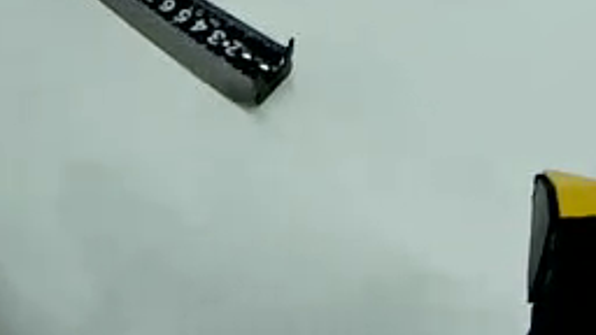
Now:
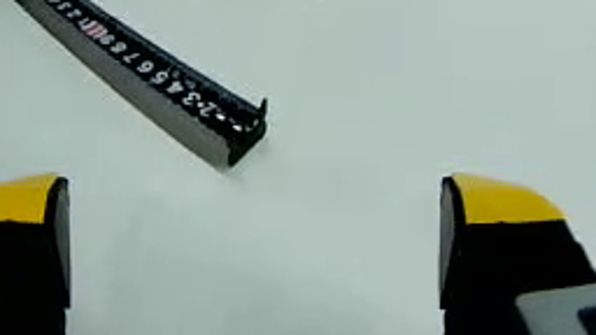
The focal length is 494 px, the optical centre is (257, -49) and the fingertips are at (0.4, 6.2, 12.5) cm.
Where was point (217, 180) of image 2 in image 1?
[242, 119]
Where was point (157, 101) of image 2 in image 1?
[180, 40]
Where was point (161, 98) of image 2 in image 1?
[185, 37]
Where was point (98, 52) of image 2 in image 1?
out of view
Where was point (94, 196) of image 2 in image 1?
[116, 138]
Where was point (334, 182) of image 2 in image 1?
[359, 122]
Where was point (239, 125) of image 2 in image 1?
[266, 64]
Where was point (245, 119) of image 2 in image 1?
[272, 58]
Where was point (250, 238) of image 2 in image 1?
[276, 179]
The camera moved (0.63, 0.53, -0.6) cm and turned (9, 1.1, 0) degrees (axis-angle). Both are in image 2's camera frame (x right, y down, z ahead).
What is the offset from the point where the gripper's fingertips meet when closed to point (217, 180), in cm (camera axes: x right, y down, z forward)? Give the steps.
Same point in image 1: (242, 119)
Lens distortion: too large to triangulate
Depth by eye ≈ 18.7 cm
Right of the camera ≈ -1.6 cm
Down from the camera ≈ 9.4 cm
Offset = (right, down, depth) - fingertips = (-1.6, 9.4, 18.7) - (0.4, 6.2, 12.5) = (-2.0, 3.2, 6.2) cm
Is that point where the fingertips would close? no
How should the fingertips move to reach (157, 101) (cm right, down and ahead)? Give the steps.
Same point in image 1: (180, 40)
Lens distortion: too large to triangulate
Depth by eye ≈ 20.8 cm
Right of the camera ≈ -4.4 cm
Down from the camera ≈ 6.6 cm
Offset = (right, down, depth) - fingertips = (-4.4, 6.6, 20.8) - (0.4, 6.2, 12.5) = (-4.8, 0.4, 8.3) cm
Is that point where the fingertips would close? no
